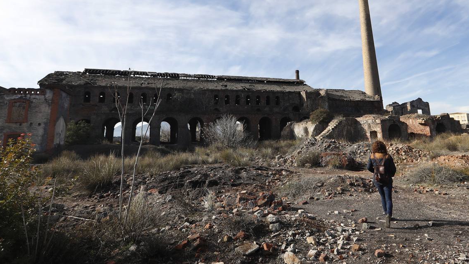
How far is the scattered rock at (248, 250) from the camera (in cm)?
399.4
